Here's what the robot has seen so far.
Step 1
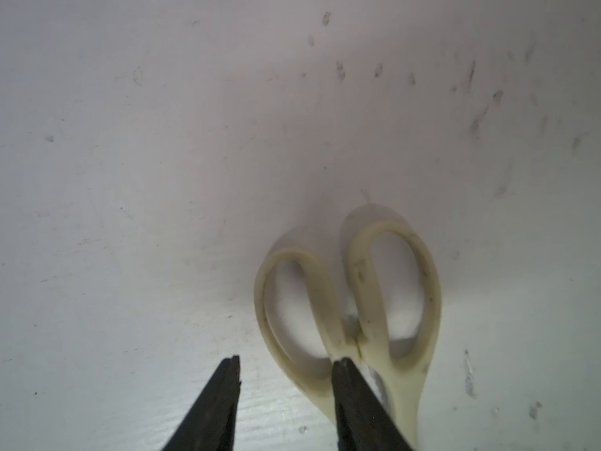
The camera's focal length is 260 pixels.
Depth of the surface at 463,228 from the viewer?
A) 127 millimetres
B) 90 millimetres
A
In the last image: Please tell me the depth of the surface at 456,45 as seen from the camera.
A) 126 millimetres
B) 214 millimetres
A
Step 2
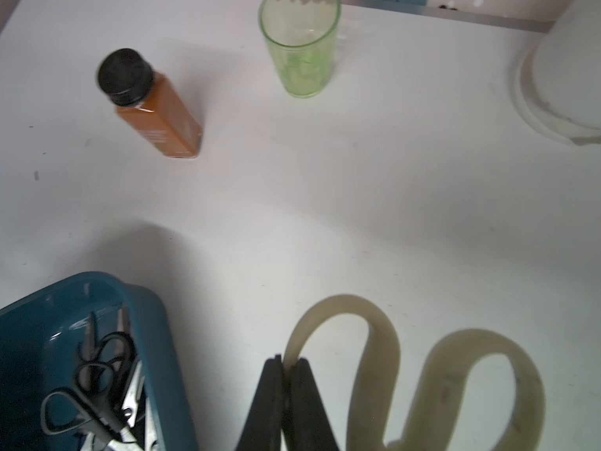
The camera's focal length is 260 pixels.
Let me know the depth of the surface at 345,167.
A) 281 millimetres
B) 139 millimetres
A
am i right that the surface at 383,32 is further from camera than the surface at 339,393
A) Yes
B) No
A
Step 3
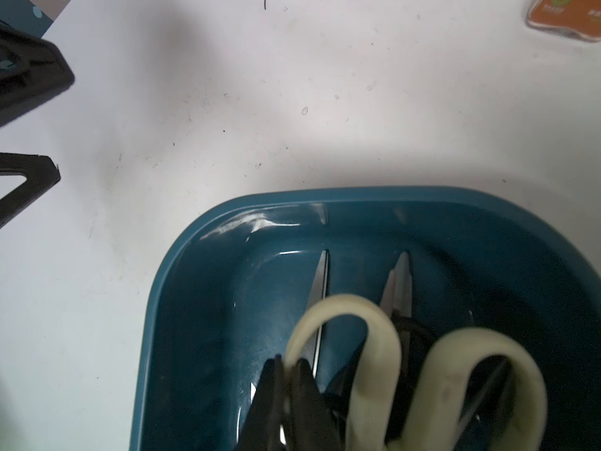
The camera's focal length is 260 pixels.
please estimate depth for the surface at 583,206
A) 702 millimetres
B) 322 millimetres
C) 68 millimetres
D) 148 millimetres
D
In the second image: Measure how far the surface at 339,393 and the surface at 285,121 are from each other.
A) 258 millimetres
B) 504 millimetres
A
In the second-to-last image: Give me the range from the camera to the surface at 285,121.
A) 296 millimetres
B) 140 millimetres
A
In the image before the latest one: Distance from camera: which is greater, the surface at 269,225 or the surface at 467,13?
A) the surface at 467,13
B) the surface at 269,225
A
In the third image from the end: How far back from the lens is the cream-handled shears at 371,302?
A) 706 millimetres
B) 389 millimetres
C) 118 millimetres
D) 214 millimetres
C
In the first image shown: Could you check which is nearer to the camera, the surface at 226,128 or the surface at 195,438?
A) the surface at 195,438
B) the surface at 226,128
A
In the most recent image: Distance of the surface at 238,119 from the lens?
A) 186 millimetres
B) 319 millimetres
A
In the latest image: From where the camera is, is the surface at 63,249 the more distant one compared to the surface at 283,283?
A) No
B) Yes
B
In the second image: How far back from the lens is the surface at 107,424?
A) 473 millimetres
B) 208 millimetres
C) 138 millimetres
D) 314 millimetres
B
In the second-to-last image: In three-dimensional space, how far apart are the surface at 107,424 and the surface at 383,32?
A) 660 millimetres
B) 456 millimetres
B
